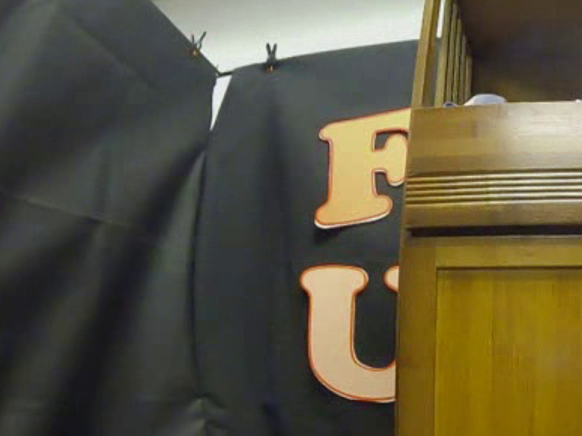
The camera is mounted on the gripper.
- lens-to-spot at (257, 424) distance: 101 cm
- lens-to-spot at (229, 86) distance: 137 cm
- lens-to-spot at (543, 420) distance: 33 cm
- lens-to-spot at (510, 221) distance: 40 cm
